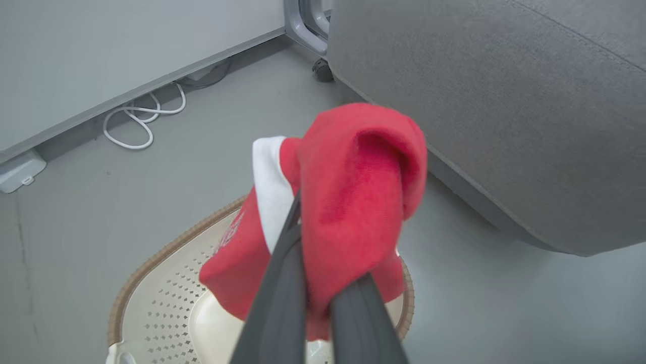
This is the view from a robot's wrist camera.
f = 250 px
[request] With the surface at (587,123) as zero, what's the depth of the surface at (138,239)? Round it. Reply in plain English.
[reply] 20 cm farther.
[request] Looking at this photo, what's the depth of the surface at (298,128)? Round it. Reply in plain English.
[reply] Approximately 58 cm.
[request] From where the camera sits, does the surface at (399,70) lie nearer than the surface at (114,339)?
[reply] nope
[request] Quick one: depth of the surface at (121,213)? Round it. Reply in plain English.
[reply] Somewhere near 45 cm.
[request] What's the camera depth reading for the surface at (480,85)? Round it. Reply in plain English.
[reply] Close to 29 cm.
[request] Tell me how far it is between the surface at (587,123) and the surface at (480,85). Round it. Reply in plain English.
[reply] Estimated: 11 cm.
